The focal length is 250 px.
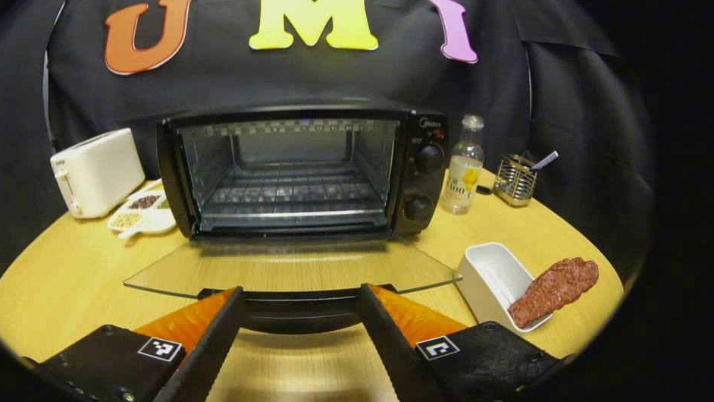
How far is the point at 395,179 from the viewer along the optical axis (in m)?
0.275

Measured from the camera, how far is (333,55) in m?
0.486

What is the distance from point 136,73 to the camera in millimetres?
320

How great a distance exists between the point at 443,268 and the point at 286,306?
214 millimetres

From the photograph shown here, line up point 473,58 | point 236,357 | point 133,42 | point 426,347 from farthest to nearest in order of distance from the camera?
1. point 473,58
2. point 133,42
3. point 236,357
4. point 426,347

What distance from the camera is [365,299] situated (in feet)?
0.442

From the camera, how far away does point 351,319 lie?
144 millimetres

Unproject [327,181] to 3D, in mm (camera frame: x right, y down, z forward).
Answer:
(-47, -35, 383)

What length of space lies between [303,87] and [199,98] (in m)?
0.251

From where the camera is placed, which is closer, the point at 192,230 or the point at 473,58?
the point at 192,230

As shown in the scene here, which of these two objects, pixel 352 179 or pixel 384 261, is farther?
pixel 352 179

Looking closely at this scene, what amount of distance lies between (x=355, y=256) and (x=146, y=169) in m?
0.567

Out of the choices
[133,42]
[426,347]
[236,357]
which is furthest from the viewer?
[133,42]

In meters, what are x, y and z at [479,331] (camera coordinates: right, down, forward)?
(0.056, 0.062, 0.079)

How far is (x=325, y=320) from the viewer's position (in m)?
0.139

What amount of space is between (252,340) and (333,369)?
0.261 feet

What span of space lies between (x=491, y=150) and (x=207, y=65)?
0.918 metres

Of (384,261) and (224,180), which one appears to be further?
(224,180)

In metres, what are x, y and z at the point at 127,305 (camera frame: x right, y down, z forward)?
(-0.242, 0.143, 0.152)

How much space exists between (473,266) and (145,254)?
0.403m

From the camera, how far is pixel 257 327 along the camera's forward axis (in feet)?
0.430

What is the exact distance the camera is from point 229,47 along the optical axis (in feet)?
1.300

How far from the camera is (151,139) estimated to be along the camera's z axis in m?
0.412
